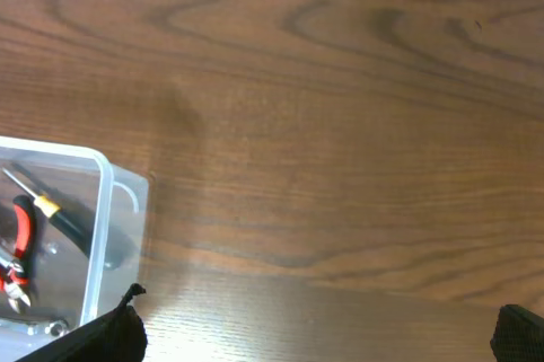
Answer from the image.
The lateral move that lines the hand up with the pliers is 28.5 centimeters left.
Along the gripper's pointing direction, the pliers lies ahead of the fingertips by 20.1 centimeters.
